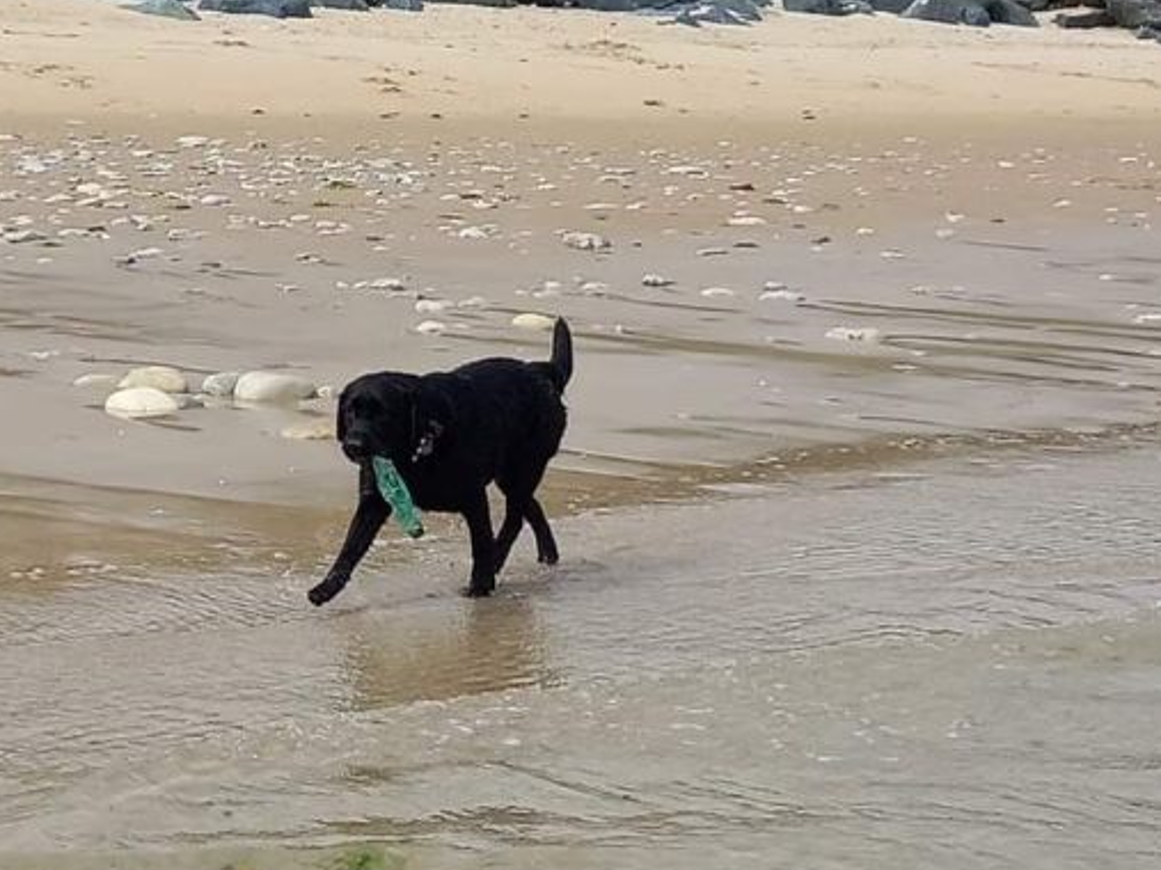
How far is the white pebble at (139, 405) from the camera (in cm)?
671.5
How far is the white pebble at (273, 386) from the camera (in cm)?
698.8
